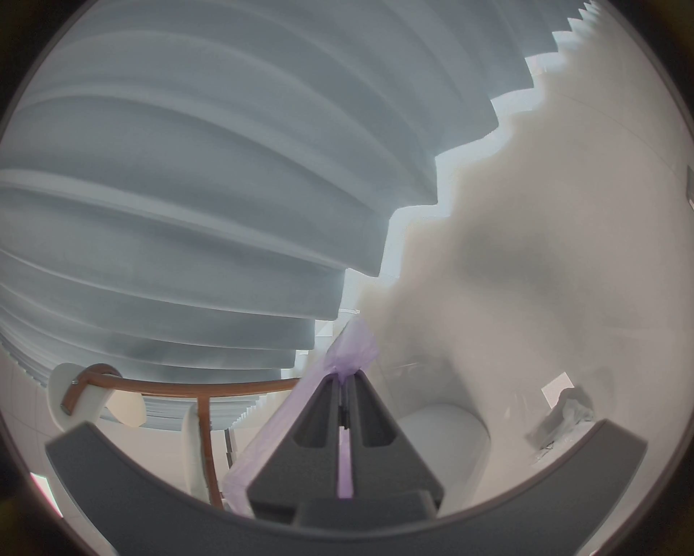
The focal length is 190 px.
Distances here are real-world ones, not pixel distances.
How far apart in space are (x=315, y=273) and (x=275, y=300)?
0.124 meters

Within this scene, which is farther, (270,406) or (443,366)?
(270,406)

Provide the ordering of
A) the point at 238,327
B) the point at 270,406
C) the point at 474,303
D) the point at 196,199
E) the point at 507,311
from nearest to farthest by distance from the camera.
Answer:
the point at 196,199 < the point at 507,311 < the point at 474,303 < the point at 238,327 < the point at 270,406

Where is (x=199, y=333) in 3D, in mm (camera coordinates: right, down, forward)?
(-394, 146, 416)

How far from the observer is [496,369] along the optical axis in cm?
24.3

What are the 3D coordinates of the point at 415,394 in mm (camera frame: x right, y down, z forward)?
(151, 248, 349)

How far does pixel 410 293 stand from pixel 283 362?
0.588 meters

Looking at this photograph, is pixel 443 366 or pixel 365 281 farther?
pixel 365 281

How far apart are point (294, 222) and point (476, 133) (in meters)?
0.411

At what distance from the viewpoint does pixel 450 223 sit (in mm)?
359

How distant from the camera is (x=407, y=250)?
43.9 centimetres

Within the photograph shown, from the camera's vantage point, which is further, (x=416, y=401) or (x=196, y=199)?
(x=416, y=401)

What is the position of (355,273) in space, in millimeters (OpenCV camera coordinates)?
(30, -16, 556)

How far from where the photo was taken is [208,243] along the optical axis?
1.073 ft

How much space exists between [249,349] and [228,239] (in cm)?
44.4

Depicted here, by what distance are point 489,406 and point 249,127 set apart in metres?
0.600

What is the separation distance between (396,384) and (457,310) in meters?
0.219

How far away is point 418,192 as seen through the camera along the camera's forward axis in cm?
34.1

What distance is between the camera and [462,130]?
275mm

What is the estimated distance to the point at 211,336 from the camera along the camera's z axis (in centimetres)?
43.5

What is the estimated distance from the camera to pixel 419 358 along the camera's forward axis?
0.363 m

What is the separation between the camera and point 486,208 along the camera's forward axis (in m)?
0.299

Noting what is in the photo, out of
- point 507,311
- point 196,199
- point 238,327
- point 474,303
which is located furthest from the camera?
point 238,327
